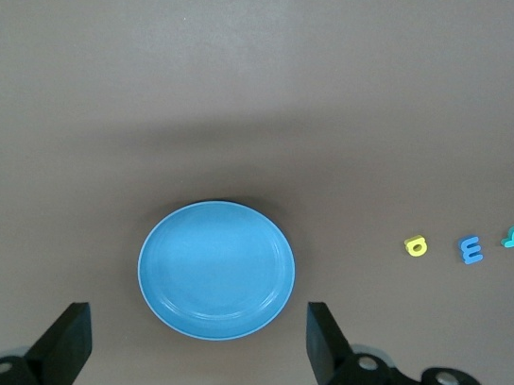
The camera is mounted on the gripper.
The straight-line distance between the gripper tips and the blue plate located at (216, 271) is 32.3 cm.
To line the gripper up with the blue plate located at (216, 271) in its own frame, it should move 0.2 cm to the right and 9.5 cm down.
